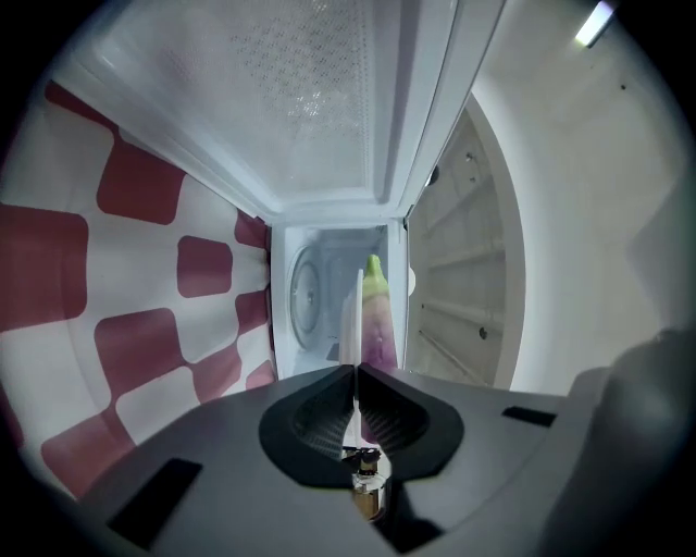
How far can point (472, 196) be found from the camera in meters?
2.976

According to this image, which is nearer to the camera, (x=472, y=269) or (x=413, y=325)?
(x=472, y=269)

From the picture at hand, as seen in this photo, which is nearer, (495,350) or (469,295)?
(495,350)

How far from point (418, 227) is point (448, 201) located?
1679 millimetres

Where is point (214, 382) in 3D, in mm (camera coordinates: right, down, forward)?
(-175, 131, 157)

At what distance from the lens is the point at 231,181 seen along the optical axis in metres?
0.144

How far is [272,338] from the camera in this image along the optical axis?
1.007 ft

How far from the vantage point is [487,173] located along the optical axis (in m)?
2.284

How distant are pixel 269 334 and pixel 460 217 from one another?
475.0 cm

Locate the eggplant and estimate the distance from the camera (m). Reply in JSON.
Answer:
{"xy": [375, 314], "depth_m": 0.128}

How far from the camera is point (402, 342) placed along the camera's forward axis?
26.1cm

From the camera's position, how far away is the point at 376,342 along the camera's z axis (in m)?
0.126

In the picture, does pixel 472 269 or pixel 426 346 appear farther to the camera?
pixel 426 346

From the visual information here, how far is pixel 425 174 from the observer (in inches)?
5.67

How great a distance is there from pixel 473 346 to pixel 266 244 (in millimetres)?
4205

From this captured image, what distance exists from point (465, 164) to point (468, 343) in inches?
161.90

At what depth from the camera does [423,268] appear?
5.582m

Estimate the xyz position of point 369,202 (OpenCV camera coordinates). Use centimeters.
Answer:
(2.7, -10.8, 21.3)
